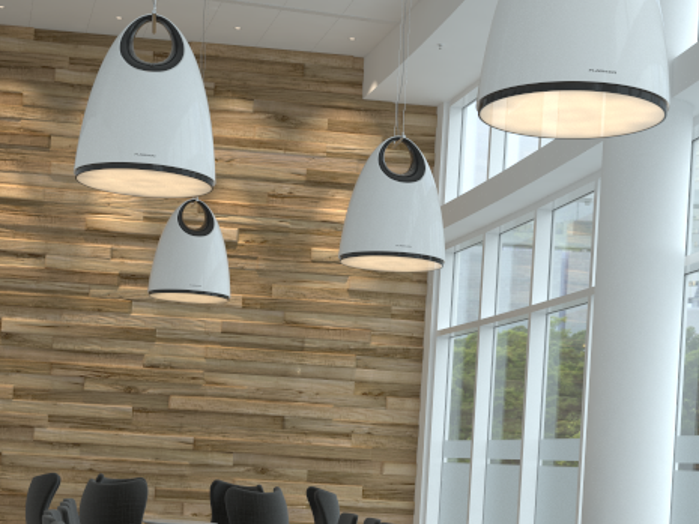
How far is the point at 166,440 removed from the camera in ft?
55.0

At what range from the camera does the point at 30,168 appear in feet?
55.8

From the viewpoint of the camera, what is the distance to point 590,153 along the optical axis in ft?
40.0

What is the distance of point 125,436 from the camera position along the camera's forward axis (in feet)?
54.8

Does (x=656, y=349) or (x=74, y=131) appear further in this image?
(x=74, y=131)

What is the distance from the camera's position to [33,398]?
54.6ft

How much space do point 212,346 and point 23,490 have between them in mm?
3018

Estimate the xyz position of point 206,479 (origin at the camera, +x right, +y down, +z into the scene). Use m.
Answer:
(-1.82, 2.77, 16.80)

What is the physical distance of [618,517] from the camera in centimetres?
990

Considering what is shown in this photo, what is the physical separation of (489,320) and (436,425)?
219cm

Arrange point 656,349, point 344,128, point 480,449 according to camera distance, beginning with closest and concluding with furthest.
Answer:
point 656,349
point 480,449
point 344,128

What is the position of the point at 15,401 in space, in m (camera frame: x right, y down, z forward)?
(-4.21, 1.74, 16.57)

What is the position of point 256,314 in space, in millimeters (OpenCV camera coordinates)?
(-1199, 676, 17195)

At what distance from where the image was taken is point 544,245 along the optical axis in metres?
14.3

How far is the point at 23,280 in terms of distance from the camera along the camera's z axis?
1680cm

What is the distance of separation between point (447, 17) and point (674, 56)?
451 cm

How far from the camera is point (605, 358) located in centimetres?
1019

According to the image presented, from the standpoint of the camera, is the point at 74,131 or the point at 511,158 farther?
the point at 74,131

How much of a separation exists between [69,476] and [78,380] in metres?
1.23

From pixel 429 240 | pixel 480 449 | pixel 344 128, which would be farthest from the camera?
pixel 344 128

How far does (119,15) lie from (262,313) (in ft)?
13.2

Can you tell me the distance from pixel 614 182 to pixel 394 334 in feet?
24.0
